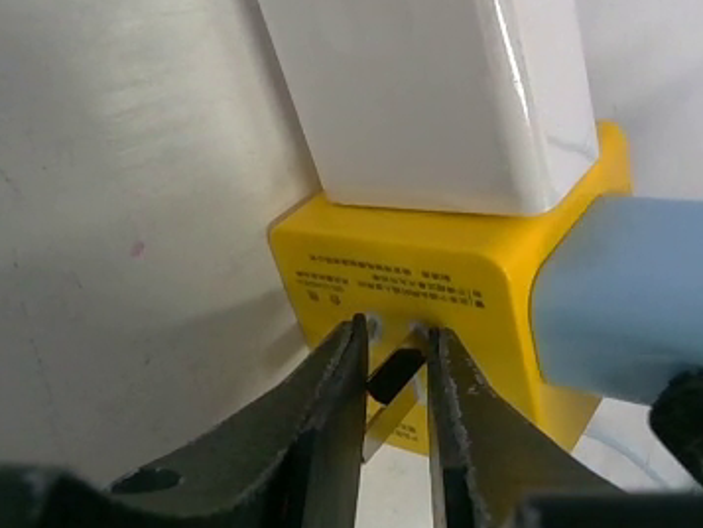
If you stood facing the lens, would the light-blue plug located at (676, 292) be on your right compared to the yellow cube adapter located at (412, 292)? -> no
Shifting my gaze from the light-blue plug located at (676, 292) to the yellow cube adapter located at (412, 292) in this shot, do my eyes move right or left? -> left
